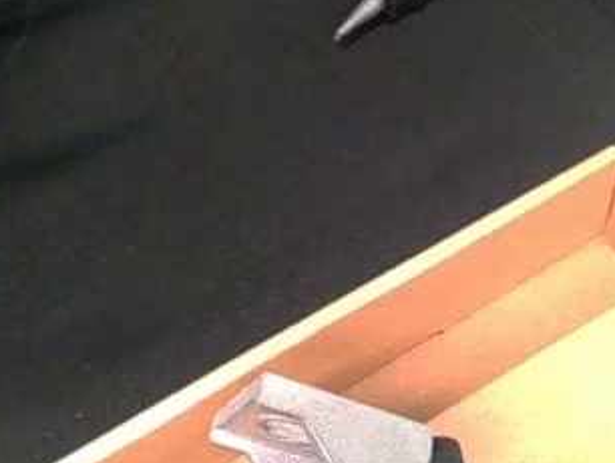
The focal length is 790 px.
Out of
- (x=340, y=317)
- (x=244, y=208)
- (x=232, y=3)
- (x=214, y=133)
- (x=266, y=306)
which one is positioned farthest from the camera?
(x=232, y=3)

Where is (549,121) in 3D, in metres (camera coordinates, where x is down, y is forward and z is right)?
(-0.042, 0.297, 0.092)

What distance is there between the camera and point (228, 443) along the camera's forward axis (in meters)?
0.17

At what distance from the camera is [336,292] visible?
0.26 meters

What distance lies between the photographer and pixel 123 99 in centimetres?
32.5

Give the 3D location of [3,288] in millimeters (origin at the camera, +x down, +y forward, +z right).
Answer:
(19, 277, -105)

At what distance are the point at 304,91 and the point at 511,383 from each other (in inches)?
5.70

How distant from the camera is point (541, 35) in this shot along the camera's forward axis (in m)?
0.32

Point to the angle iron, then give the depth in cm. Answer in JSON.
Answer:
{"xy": [328, 449], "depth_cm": 15.2}

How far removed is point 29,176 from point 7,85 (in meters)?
0.06

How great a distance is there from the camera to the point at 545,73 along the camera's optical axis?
0.31 metres

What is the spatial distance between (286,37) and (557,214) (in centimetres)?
15.4

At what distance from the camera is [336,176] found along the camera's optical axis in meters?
0.29

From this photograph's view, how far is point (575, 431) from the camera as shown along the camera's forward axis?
22.7cm

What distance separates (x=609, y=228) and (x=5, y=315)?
20.3 centimetres

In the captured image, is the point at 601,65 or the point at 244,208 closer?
the point at 244,208

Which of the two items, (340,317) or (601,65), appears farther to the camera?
(601,65)

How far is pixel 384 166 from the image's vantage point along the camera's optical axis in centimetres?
29.3
